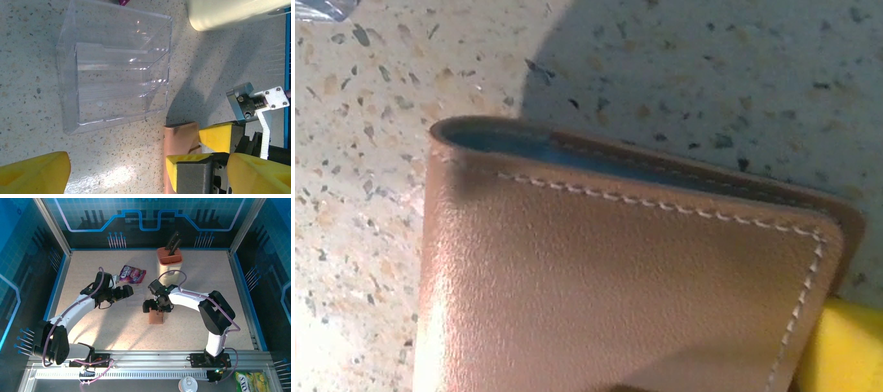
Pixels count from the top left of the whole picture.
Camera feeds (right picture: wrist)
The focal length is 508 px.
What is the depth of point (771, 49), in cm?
8.7
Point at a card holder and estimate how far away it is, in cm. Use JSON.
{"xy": [620, 301], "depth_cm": 8.7}
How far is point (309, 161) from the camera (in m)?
0.12
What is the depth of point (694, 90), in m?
0.09
